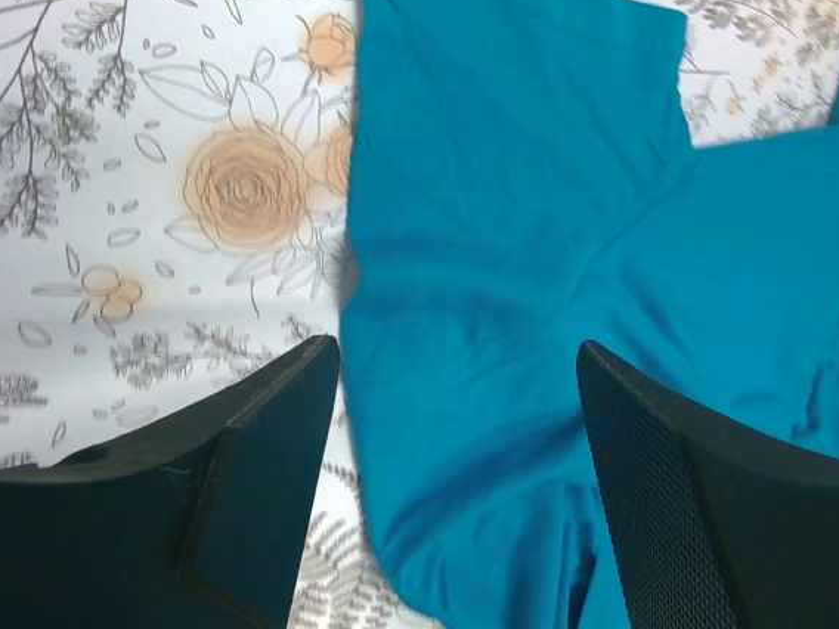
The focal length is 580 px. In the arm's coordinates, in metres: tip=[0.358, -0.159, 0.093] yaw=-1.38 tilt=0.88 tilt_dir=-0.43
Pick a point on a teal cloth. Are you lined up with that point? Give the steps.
Teal cloth: at (539, 211)
Going straight down, the gripper lands at: (333, 295)
Gap right in the picture ~ 0.093 m
Gap up in the picture ~ 0.026 m
Picture right, in the arm's axes = (cos(yaw), sin(yaw)) = (cos(-1.38), sin(-1.38)) = (0.190, -0.982)
Picture up, in the arm's axes = (-sin(yaw), cos(yaw)) = (0.982, 0.190)
Move = gap right * picture right + gap up * picture up = 0.093 * (0.190, -0.982) + 0.026 * (0.982, 0.190) = (0.043, -0.086) m
Target = tip + move = (0.358, -0.159) + (0.043, -0.086) = (0.401, -0.245) m
Length of the move = sqrt(0.043**2 + (-0.086)**2) = 0.096 m
Lined up (within 0.02 m)? 0.096 >= 0.02, so no
